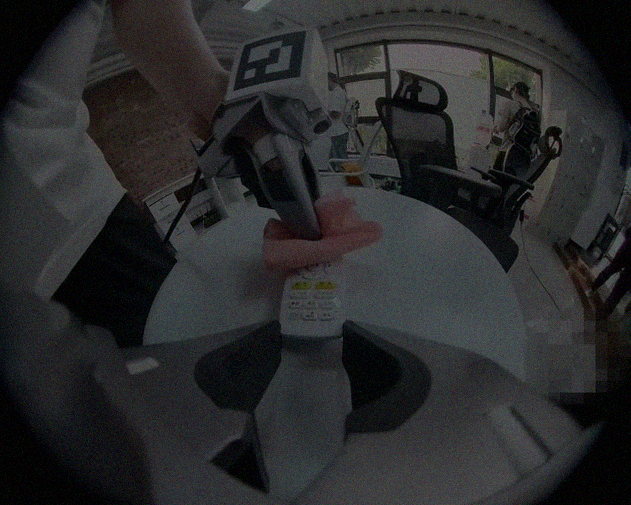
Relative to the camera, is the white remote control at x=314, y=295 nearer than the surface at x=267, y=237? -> yes
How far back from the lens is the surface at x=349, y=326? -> around 0.094 meters
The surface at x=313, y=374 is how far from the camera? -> around 0.090 meters
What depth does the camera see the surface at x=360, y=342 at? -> around 0.080 meters
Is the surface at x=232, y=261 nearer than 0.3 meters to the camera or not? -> yes
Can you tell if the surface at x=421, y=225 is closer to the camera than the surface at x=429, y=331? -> no
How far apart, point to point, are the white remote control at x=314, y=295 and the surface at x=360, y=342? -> around 0.050 meters
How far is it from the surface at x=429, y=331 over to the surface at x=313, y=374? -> around 0.099 meters
